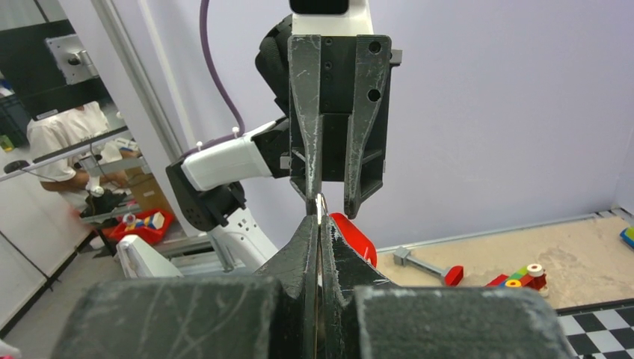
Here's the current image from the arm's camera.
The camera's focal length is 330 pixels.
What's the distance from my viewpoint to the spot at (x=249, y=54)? 27.1 inches.
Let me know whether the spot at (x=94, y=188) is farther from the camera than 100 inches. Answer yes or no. No.
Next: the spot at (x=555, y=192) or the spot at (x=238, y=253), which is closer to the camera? The spot at (x=238, y=253).
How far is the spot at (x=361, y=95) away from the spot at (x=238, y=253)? 17.3 inches.
